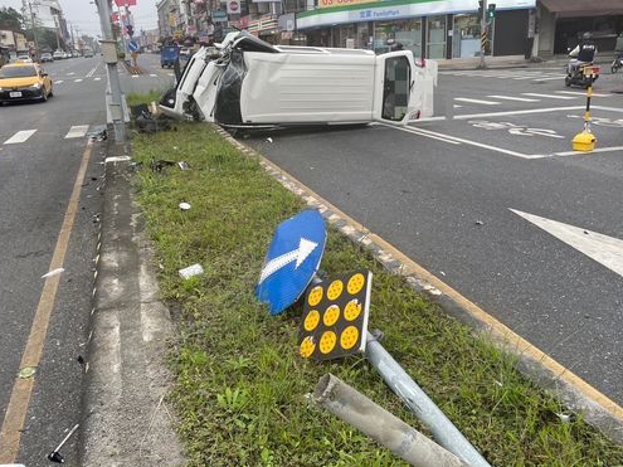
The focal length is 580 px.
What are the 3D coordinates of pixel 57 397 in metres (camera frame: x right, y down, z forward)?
(-1.45, 0.93, 3.27)

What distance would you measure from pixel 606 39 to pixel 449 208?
3622cm

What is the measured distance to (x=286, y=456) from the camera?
2549mm

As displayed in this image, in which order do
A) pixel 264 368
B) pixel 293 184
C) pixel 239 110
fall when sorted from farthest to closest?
pixel 239 110 → pixel 293 184 → pixel 264 368

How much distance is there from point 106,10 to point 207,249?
8030mm

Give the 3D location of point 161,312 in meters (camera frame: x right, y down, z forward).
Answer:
(-1.03, 0.55, 3.97)

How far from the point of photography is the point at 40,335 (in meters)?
3.99

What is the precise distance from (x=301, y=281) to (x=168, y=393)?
1.09 m

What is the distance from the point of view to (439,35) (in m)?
38.3

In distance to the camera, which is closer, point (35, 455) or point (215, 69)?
point (35, 455)

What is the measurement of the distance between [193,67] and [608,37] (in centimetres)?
3304

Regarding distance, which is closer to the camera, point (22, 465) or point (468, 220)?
point (22, 465)

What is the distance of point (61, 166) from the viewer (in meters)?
9.86

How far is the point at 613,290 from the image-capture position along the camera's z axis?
4.33m

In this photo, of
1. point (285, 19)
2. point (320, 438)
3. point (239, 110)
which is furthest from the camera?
point (285, 19)

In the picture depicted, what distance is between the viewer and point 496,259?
16.3 feet

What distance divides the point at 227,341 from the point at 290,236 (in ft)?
2.90

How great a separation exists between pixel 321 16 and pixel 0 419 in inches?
1774

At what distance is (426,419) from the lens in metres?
2.68

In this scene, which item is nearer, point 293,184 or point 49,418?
point 49,418

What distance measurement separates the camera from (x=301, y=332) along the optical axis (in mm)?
3472

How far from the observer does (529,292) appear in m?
4.32

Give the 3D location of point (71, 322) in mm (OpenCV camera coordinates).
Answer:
(-1746, 649, 4165)
